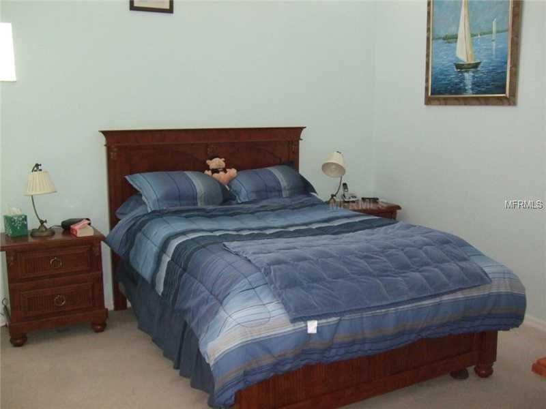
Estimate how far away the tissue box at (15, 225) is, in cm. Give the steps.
Edges: (4, 225), (28, 225)
Real span ≈ 14.3 cm
Span in the image = 28 - 4 = 24 px
Focal length ≈ 570 px
Depth = focal length · real span / span in the image = 570 · 14.3 / 24 = 339.6 cm
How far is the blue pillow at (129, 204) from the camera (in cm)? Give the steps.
Edges: (115, 216), (144, 202)
Real span ≈ 21.1 cm
Span in the image = √((144 - 115)² + (216 - 202)²) = 32 px
Depth = focal length · real span / span in the image = 570 · 21.1 / 32 = 375.8 cm
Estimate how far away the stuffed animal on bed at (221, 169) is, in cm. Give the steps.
Edges: (206, 160), (234, 177)
Real span ≈ 23.7 cm
Span in the image = √((234 - 206)² + (177 - 160)²) = 33 px
Depth = focal length · real span / span in the image = 570 · 23.7 / 33 = 409.4 cm
